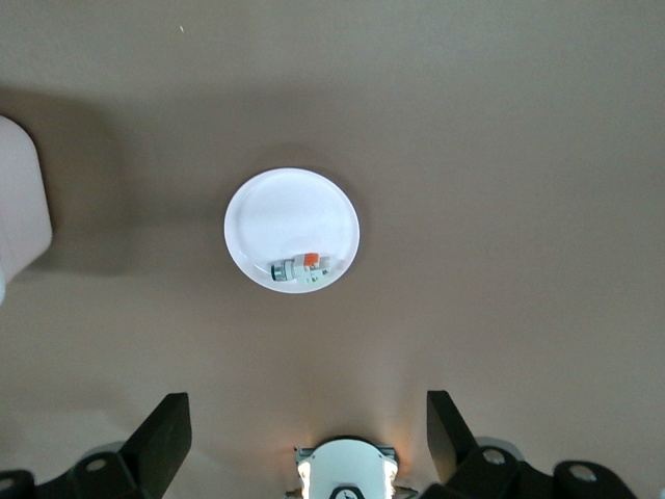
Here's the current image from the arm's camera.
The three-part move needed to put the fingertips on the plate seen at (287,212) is 50 mm to the left, 67 mm up and 393 mm forward.
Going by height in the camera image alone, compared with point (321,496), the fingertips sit higher.
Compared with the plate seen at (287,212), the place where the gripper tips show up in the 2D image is lower.
